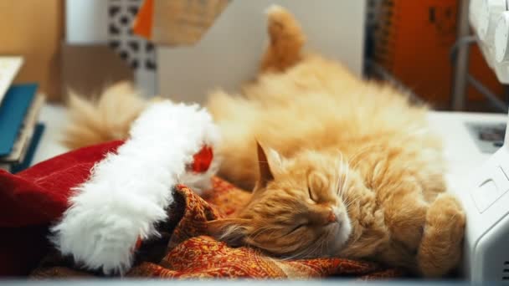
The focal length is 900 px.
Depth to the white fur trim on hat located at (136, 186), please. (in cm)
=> 118.7 cm
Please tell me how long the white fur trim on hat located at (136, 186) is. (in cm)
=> 26.0 cm
